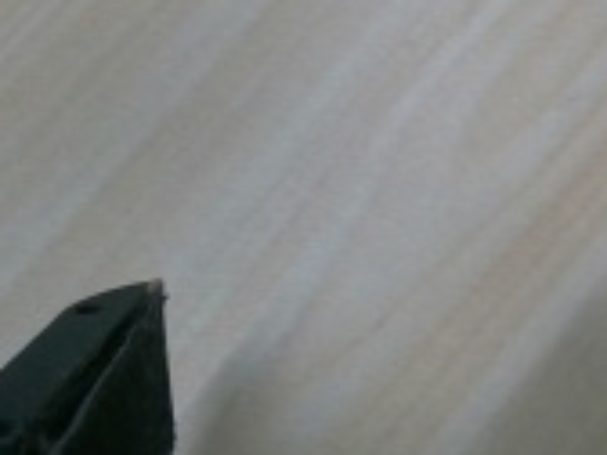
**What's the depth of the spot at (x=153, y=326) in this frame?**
Approximately 93 mm

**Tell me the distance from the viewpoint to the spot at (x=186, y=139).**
Approximately 133 mm

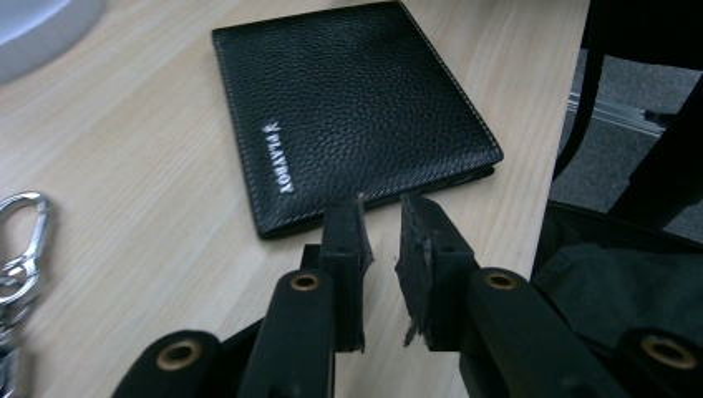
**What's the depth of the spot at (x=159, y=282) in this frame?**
Approximately 125 mm

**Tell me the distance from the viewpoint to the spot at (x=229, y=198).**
Approximately 145 mm

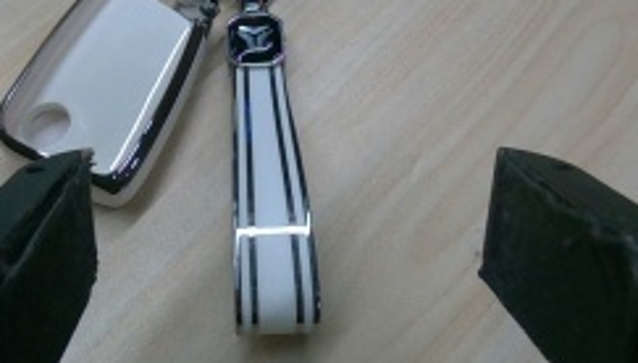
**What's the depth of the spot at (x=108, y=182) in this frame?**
Approximately 134 mm

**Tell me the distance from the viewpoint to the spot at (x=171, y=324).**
Approximately 133 mm

